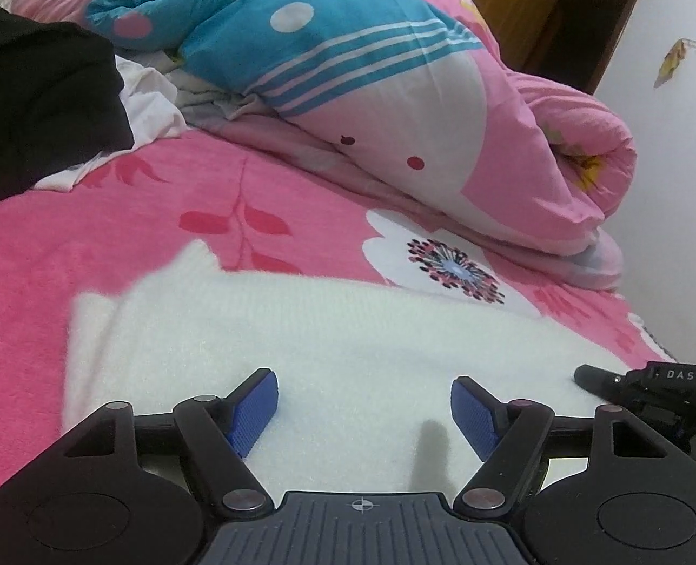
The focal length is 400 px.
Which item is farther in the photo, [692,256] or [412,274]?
[692,256]

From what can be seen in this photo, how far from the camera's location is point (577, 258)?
663 mm

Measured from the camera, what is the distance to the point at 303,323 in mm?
205

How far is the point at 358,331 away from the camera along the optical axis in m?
0.22

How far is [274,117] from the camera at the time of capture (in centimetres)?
53.4

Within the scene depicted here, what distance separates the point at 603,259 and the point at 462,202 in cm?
45.2

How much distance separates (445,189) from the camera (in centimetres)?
49.5

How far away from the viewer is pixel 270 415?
126mm

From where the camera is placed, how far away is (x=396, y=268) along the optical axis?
1.320 feet

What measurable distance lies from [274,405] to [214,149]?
0.42 metres

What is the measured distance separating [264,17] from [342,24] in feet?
0.37

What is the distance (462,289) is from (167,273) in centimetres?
31.5

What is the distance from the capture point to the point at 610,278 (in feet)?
2.48

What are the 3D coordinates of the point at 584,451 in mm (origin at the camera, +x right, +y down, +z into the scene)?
(58, 42, 82)

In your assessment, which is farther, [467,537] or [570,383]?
[570,383]

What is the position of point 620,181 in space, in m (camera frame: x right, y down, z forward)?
(0.467, -0.178, 0.570)

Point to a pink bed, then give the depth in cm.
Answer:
[38, 268], 17.6 cm

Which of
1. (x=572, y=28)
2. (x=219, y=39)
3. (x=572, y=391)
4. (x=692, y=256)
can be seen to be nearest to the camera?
(x=572, y=391)
